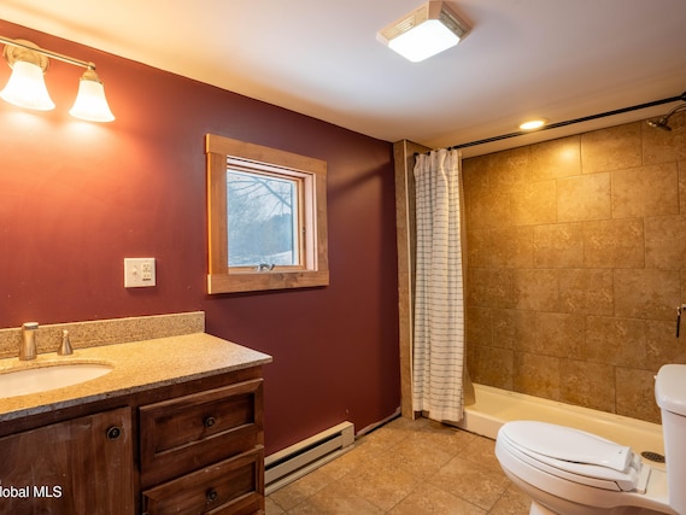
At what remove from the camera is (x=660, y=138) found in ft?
7.62

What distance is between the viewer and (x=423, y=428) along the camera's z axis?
252cm

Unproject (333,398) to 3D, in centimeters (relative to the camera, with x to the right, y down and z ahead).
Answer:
(-6, 86, 223)

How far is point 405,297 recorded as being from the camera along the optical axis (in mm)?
2666

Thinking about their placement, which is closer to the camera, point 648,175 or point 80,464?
point 80,464

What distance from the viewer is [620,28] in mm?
1420

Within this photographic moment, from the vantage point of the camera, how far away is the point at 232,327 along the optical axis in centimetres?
176

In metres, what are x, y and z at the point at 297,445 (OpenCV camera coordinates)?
(-0.25, 1.02, 1.99)

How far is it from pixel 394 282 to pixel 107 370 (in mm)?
1909

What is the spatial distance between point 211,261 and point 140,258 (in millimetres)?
298

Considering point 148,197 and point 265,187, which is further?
point 265,187

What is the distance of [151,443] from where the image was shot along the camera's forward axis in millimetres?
962

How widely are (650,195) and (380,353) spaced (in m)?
1.96

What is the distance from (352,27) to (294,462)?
2039 millimetres

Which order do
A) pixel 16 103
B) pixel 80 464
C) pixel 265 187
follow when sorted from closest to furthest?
pixel 80 464 < pixel 16 103 < pixel 265 187

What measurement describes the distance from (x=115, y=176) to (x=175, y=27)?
1.99 ft

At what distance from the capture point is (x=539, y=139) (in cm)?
270

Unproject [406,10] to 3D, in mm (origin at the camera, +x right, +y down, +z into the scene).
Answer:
(215, -842, 1262)

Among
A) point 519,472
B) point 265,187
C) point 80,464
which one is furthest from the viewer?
point 265,187

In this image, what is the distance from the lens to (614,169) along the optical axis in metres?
2.47

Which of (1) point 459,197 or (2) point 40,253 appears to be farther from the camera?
(1) point 459,197

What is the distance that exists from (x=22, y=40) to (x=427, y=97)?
5.65 ft

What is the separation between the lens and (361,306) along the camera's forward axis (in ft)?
7.96
